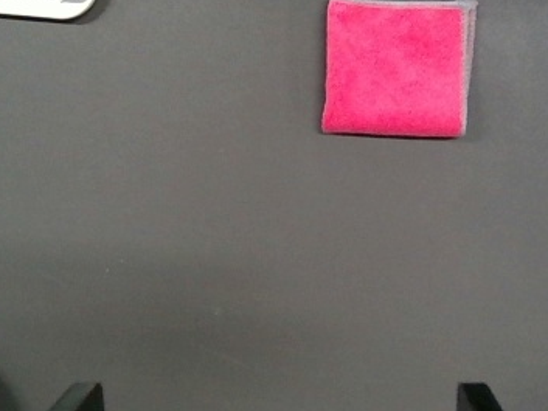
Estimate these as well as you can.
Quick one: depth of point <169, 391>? 23.3 in
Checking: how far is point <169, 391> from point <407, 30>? 15.8 in
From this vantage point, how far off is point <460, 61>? 19.3 in
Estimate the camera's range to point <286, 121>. 21.1 in
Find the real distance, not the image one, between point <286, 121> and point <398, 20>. 5.1 in
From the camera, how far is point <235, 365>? 22.8 in
